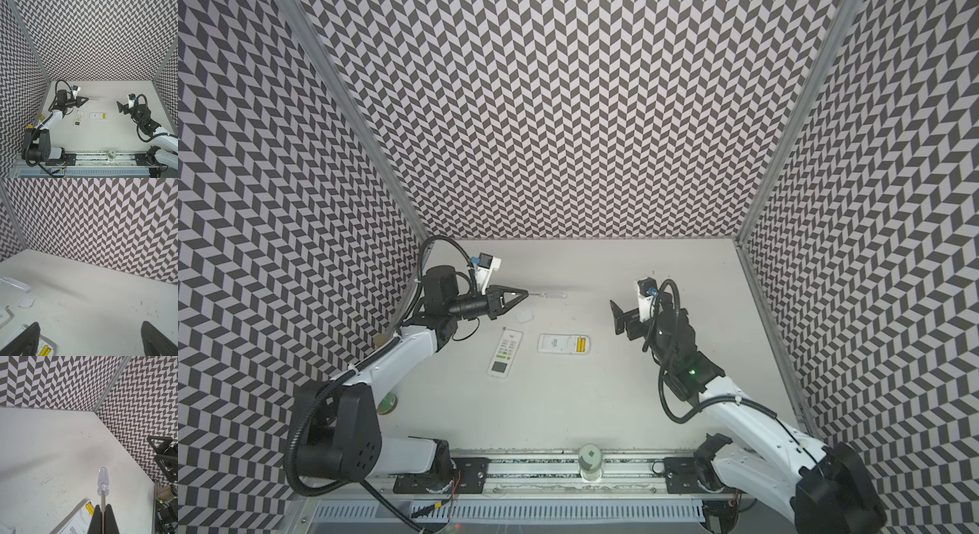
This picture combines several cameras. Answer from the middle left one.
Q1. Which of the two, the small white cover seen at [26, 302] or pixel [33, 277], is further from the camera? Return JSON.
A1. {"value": "pixel [33, 277]"}

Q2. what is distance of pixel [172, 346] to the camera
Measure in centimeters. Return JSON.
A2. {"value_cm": 5.9}

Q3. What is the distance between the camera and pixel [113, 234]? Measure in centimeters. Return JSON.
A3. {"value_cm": 47.3}

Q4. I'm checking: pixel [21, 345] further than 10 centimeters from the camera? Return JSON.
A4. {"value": false}

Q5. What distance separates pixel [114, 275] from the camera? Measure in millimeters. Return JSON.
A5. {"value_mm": 511}

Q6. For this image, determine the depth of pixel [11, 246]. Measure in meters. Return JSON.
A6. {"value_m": 0.702}

